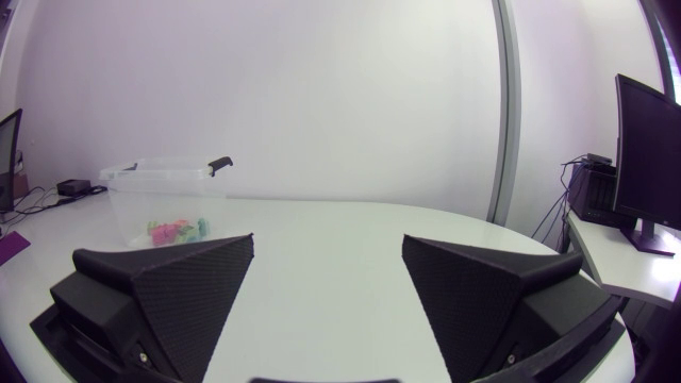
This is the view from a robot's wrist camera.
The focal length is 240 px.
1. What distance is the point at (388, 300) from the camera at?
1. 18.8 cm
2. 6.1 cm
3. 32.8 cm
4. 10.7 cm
3
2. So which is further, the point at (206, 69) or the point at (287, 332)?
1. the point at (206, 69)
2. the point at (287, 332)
1
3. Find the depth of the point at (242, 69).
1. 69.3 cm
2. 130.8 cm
1
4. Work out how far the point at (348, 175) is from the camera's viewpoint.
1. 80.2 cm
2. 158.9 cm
1
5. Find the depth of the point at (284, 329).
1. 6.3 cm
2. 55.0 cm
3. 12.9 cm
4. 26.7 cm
4
